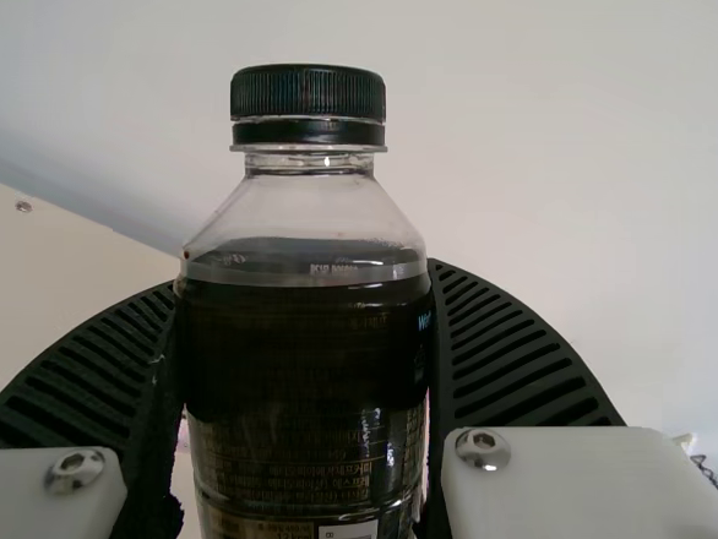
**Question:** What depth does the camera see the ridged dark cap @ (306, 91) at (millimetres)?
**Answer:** 98 millimetres

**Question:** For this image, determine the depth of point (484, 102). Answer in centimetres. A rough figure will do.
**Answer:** 55 centimetres

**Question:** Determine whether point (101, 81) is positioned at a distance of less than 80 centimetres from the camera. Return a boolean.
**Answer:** true

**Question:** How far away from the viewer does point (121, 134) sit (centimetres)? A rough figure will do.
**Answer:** 52 centimetres

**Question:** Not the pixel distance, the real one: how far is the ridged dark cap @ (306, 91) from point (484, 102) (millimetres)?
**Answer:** 506 millimetres

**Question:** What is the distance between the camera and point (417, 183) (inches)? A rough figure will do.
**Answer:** 25 inches

